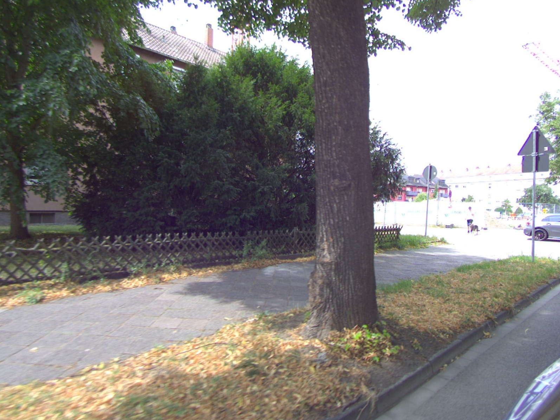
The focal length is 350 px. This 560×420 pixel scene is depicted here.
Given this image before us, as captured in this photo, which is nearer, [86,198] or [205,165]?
[205,165]

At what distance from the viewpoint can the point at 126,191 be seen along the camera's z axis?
8684mm

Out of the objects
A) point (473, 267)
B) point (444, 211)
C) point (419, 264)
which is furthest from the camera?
point (444, 211)

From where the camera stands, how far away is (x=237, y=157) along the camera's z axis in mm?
9634

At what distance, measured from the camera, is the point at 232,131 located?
944cm

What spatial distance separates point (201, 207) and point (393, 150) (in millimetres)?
6953

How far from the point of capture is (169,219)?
9681 mm

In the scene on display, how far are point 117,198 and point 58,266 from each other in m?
3.25

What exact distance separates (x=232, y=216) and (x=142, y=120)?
11.6 feet

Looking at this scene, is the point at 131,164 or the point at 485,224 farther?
the point at 485,224

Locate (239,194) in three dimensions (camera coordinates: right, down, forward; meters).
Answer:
(-1.16, -0.43, 9.79)

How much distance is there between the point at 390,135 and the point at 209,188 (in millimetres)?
6163

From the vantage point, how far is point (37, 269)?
5.50 m

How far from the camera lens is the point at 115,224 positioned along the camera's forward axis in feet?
30.3

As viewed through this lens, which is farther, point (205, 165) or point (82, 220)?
point (82, 220)

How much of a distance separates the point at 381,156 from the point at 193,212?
20.4ft

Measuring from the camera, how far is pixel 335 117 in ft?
10.8

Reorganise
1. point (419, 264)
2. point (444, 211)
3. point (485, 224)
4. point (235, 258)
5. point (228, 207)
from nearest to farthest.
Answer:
point (235, 258) < point (419, 264) < point (228, 207) < point (485, 224) < point (444, 211)

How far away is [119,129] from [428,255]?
9119 mm

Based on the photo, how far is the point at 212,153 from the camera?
27.6 ft

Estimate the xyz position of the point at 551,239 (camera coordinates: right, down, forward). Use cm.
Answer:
(1388, 146, 1855)

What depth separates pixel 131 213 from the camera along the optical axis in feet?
25.8

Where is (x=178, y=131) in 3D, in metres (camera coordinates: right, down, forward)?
(-2.52, -1.88, 8.55)
